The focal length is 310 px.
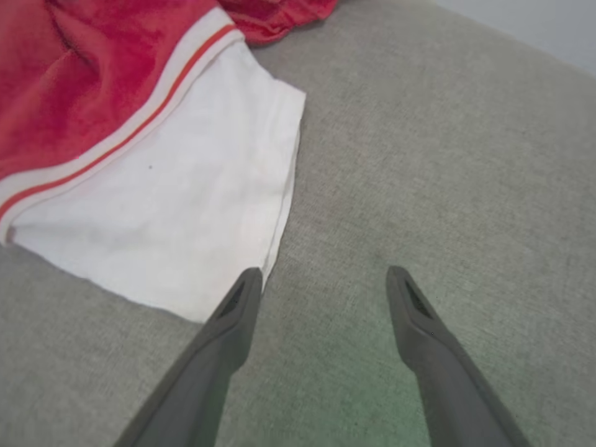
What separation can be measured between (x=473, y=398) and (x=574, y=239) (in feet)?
0.52

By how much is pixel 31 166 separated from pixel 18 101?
0.03 m

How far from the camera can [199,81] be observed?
0.544 ft

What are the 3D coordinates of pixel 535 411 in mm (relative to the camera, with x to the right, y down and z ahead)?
(109, 87, 132)

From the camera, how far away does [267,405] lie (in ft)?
0.45

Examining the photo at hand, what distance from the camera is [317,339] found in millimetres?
144

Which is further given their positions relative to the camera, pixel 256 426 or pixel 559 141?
pixel 559 141

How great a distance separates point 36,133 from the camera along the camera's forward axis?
0.16 metres

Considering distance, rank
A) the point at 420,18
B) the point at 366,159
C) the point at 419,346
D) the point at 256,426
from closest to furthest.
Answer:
1. the point at 419,346
2. the point at 256,426
3. the point at 366,159
4. the point at 420,18

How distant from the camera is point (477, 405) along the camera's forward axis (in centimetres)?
5.9

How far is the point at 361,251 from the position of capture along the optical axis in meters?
0.16

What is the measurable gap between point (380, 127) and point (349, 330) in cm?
11.8

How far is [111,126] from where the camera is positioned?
162 millimetres

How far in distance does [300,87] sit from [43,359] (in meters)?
0.20

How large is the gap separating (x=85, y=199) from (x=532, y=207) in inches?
9.33

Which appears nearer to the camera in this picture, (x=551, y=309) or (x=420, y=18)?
(x=551, y=309)

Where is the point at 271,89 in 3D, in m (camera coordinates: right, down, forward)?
(-0.014, -0.073, 0.170)

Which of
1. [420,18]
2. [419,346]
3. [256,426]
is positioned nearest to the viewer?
[419,346]

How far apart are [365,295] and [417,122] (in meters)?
0.11

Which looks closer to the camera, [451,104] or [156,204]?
[156,204]

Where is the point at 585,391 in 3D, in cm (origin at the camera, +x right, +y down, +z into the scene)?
(13.6, 8.0, 13.4)

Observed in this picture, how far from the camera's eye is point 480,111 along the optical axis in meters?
0.20

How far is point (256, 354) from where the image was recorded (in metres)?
0.14
